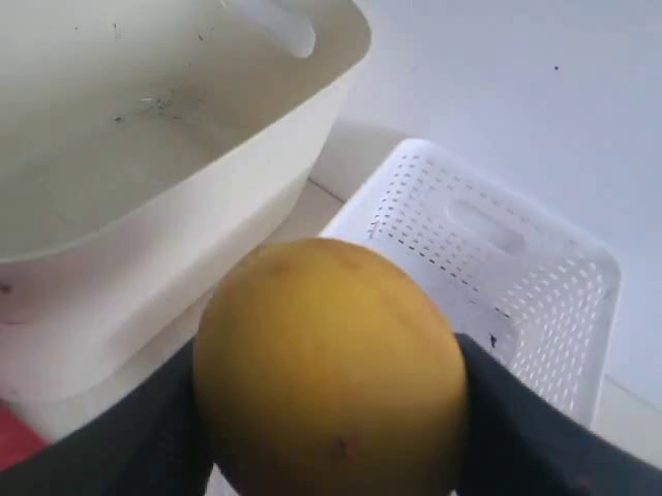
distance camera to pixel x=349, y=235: 12 in.
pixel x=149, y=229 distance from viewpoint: 7 in.
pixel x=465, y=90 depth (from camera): 11 in.
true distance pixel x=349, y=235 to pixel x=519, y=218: 4 in.
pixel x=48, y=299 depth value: 6 in.
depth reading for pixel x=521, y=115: 11 in.
